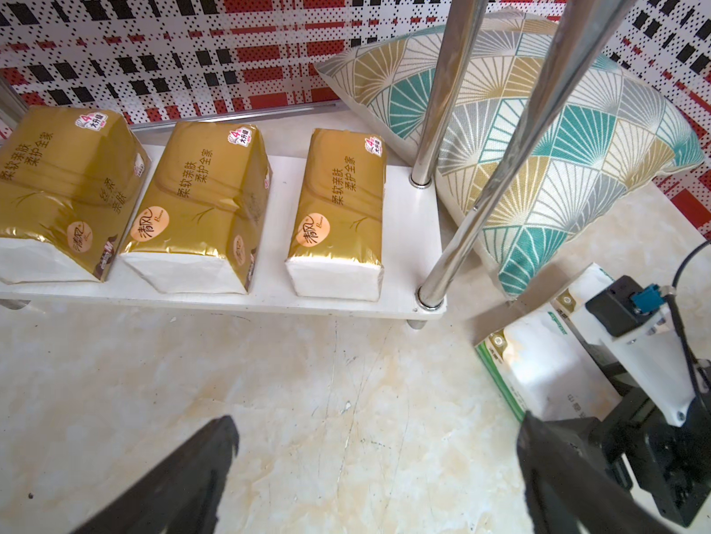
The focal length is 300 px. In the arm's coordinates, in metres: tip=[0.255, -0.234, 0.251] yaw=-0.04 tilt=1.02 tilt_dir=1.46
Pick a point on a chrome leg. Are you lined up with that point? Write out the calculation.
Chrome leg: at (591, 19)
Where the gripper would land if lowered vertically: (344, 451)
Error right in the image ≈ 0.069 m
Error up in the image ≈ 0.114 m
Image right, in the arm's axes = (cos(yaw), sin(yaw)) = (cos(-0.04), sin(-0.04)) = (0.999, -0.040)
Image up, in the arm's axes = (-sin(yaw), cos(yaw)) = (0.040, 0.999)
Move = error right × image right + error up × image up = 0.069 × (0.999, -0.040) + 0.114 × (0.040, 0.999) = (0.073, 0.111) m
New position = tip + move = (0.255, -0.234) + (0.073, 0.111) = (0.328, -0.123) m
Distance to move = √(0.073² + 0.111²) = 0.133 m
Lined up (within 0.02 m)? 0.133 ≥ 0.02, so no
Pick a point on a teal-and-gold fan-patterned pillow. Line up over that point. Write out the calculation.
Teal-and-gold fan-patterned pillow: at (621, 138)
Where the gripper would land if lowered vertically: (344, 451)
Error right in the image ≈ 0.301 m
Error up in the image ≈ 0.288 m
Image right, in the arm's axes = (cos(yaw), sin(yaw)) = (cos(-0.04), sin(-0.04)) = (0.999, -0.040)
Image up, in the arm's axes = (-sin(yaw), cos(yaw)) = (0.040, 0.999)
Move = error right × image right + error up × image up = 0.301 × (0.999, -0.040) + 0.288 × (0.040, 0.999) = (0.312, 0.276) m
New position = tip + move = (0.255, -0.234) + (0.312, 0.276) = (0.567, 0.042) m
Distance to move = √(0.312² + 0.276²) = 0.417 m
Lined up before moving (within 0.02 m)? 0.417 ≥ 0.02, so no
